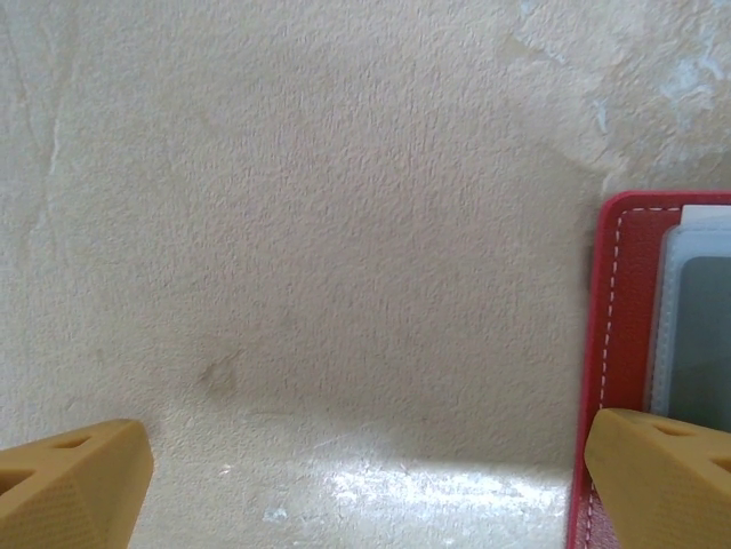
Work out whether, in its camera frame, the gripper shifts up or down to point straight at the stitched red card holder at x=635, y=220. Answer: up
Along the direction of approach, how far does the stitched red card holder lie ahead of the tips? Answer: roughly 1.2 centimetres
how far sideways is the stitched red card holder from the tool tip Answer: right by 5.2 centimetres
